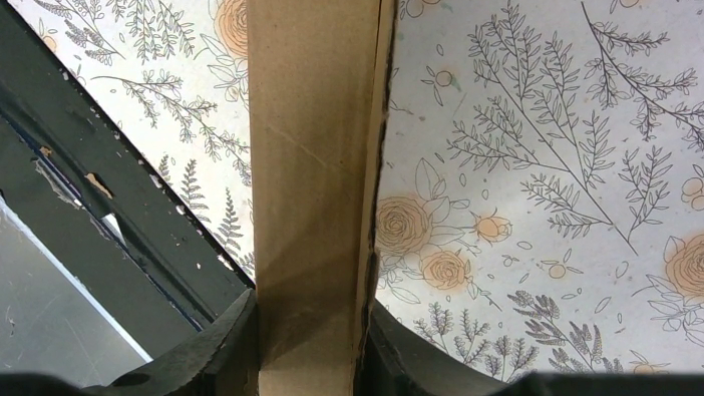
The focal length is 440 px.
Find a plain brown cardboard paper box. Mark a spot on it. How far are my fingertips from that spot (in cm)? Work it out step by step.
Where the fingertips would meet: pixel (306, 296), depth: about 14.9 cm
Plain brown cardboard paper box: pixel (318, 36), depth: about 9.4 cm
Forward = object depth - fingertip depth = 9.4 - 14.9 = -5.5 cm
Right of the fingertips: about 0.3 cm
Down from the fingertips: about -6.3 cm
Total distance = sqrt(forward^2 + right^2 + down^2) = sqrt((-5.5)^2 + 0.3^2 + (-6.3)^2) = 8.4 cm
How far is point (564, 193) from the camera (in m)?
0.240
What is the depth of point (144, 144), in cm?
29.0
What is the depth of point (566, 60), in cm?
21.6
